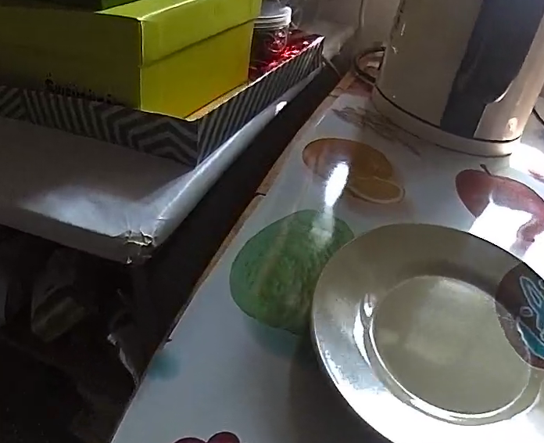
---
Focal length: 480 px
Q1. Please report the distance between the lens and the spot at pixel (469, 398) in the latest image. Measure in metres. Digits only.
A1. 0.197

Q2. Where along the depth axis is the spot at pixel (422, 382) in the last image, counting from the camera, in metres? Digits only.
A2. 0.202

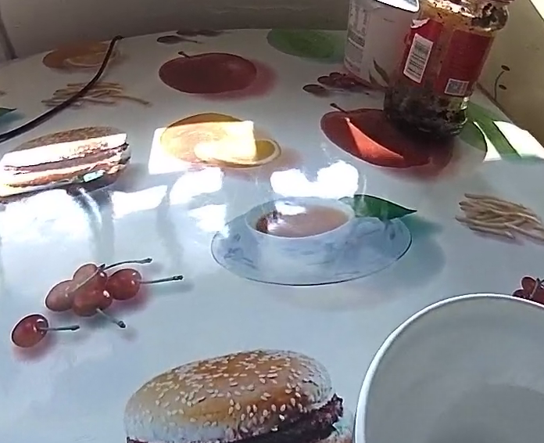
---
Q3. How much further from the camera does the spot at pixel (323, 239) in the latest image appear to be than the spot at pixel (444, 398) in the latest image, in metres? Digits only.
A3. 0.126

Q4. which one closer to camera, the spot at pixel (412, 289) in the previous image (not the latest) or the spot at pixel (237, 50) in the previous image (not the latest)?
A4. spot at pixel (412, 289) in the previous image (not the latest)

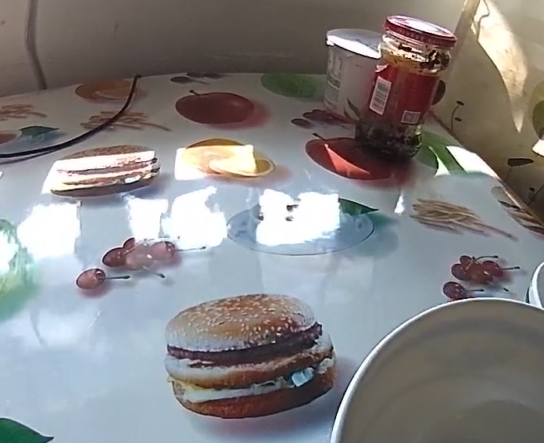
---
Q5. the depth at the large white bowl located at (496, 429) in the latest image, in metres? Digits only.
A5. 0.132

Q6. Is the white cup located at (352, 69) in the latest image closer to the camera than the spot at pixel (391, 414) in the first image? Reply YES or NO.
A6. NO

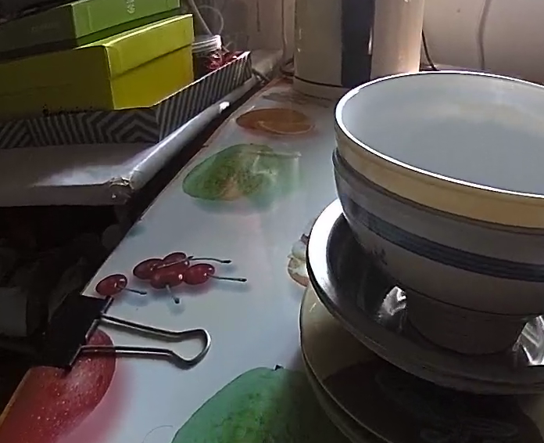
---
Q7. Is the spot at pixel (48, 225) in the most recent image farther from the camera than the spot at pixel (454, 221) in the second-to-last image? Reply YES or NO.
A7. YES

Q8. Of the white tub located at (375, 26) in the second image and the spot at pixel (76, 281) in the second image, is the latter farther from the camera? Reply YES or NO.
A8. NO

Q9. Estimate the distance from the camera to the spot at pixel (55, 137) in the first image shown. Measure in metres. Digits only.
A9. 0.357

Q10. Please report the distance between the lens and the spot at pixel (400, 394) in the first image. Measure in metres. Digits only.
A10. 0.194

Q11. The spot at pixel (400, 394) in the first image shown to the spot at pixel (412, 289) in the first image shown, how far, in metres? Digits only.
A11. 0.065

